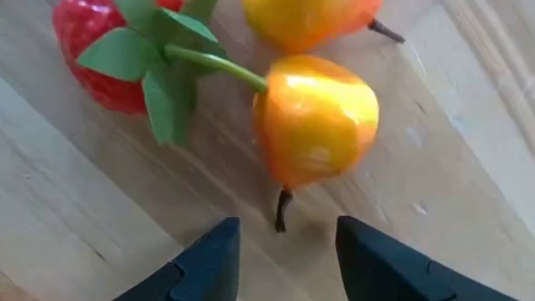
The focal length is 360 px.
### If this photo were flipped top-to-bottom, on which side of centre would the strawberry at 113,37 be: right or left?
left

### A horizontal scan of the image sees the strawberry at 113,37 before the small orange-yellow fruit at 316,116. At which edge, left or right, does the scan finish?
right

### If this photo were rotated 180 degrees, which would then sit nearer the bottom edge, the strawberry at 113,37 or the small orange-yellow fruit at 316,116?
the strawberry

